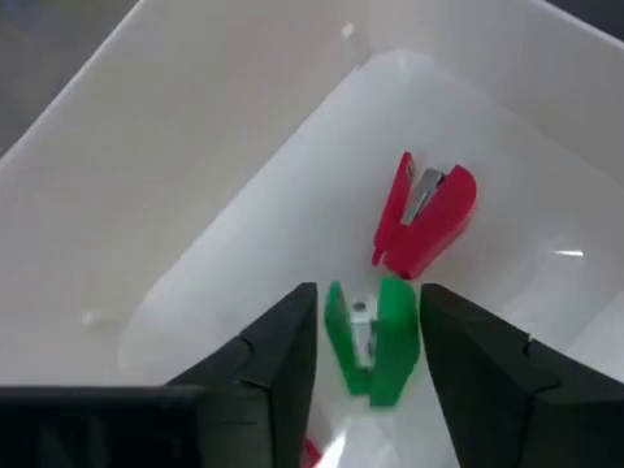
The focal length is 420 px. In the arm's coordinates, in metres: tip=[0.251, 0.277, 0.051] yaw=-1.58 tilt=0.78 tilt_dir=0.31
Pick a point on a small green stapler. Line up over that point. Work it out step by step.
Small green stapler: pixel (372, 341)
Going straight down, the gripper lands at: (372, 311)
Offset right in the image ≈ 0.001 m
Offset up in the image ≈ -0.008 m
Image right, in the arm's axes = (cos(yaw), sin(yaw)) = (cos(-1.58), sin(-1.58)) = (-0.009, -1.000)
Image up, in the arm's axes = (-sin(yaw), cos(yaw)) = (1.000, -0.009)
Move = offset right · image right + offset up · image up = 0.001 · (-0.009, -1.000) + (-0.008) · (1.000, -0.009) = (-0.008, -0.001) m
Goal = tip + move = (0.251, 0.277) + (-0.008, -0.001) = (0.243, 0.276) m
Distance to move = √((-0.008)² + (-0.001)²) = 0.008 m
Lined up to begin with (within 0.02 m)? 0.008 < 0.02, so yes
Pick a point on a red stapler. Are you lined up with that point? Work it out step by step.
Red stapler: pixel (421, 215)
Going straight down, the gripper lands at: (372, 311)
Offset right in the image ≈ 0.013 m
Offset up in the image ≈ 0.036 m
Image right, in the arm's axes = (cos(yaw), sin(yaw)) = (cos(-1.58), sin(-1.58)) = (-0.009, -1.000)
Image up, in the arm's axes = (-sin(yaw), cos(yaw)) = (1.000, -0.009)
Move = offset right · image right + offset up · image up = 0.013 · (-0.009, -1.000) + 0.036 · (1.000, -0.009) = (0.036, -0.013) m
Goal = tip + move = (0.251, 0.277) + (0.036, -0.013) = (0.287, 0.264) m
Distance to move = √(0.036² + (-0.013)²) = 0.038 m
Lined up (within 0.02 m)? 0.038 ≥ 0.02, so no
